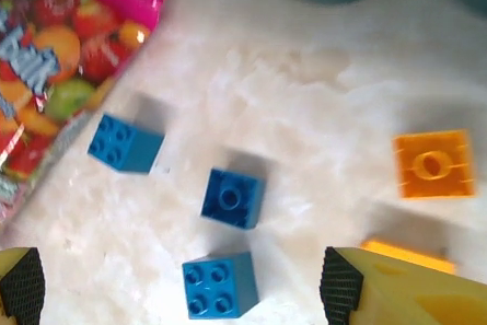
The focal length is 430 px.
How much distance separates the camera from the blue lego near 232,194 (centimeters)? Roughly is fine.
27 cm from the camera.
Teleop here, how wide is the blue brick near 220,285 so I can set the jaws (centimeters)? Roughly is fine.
Best guess: 3 cm.
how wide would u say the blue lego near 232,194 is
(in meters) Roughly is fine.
0.03 m or so.
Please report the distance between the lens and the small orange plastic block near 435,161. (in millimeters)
Roughly 206 mm.
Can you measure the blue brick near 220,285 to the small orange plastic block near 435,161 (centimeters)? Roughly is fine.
About 13 cm.
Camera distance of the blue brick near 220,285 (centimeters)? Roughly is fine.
Roughly 24 cm.
